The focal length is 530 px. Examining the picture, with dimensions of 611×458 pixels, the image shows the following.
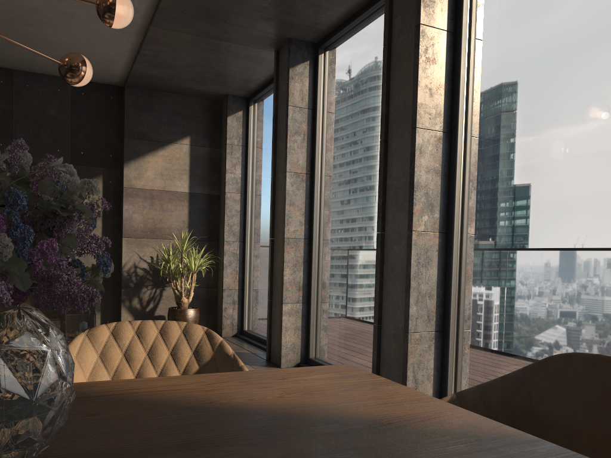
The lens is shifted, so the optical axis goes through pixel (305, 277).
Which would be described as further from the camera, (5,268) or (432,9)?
(432,9)

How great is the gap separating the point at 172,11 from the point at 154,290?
10.9ft

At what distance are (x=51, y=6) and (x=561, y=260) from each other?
440 centimetres

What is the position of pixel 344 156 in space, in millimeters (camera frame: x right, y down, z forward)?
(329, -1017, 4435)

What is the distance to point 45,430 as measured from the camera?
1.94 feet

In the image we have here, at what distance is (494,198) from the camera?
9.56ft

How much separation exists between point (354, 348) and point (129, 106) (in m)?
4.17

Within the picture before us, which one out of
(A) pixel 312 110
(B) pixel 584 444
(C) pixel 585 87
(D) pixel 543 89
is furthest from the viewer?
(A) pixel 312 110

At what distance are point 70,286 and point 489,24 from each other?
3083mm

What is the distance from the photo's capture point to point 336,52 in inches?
180

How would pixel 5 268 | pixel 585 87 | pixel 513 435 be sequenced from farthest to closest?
pixel 585 87
pixel 513 435
pixel 5 268

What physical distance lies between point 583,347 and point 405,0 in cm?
228

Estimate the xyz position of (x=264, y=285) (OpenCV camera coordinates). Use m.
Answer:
(-0.47, 0.10, 6.10)

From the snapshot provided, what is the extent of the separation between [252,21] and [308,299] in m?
2.47

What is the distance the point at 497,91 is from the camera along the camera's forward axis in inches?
114

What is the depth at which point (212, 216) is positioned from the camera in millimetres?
6804

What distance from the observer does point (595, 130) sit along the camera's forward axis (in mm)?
2372

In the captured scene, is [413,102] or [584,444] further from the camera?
[413,102]

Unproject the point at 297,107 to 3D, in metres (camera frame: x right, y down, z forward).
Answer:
(-0.07, -1.55, 4.81)

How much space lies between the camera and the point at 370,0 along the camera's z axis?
401 centimetres

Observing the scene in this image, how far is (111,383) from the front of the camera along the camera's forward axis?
40.9 inches

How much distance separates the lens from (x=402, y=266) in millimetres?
3228

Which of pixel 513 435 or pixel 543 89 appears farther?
pixel 543 89
